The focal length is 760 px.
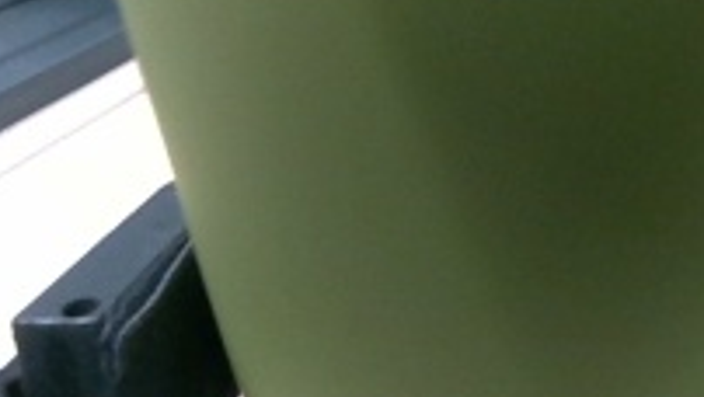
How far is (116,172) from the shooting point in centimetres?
25.2

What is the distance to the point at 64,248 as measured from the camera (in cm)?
22.6

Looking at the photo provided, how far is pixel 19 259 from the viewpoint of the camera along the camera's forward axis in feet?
0.738

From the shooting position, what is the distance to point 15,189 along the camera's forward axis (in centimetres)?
24.9
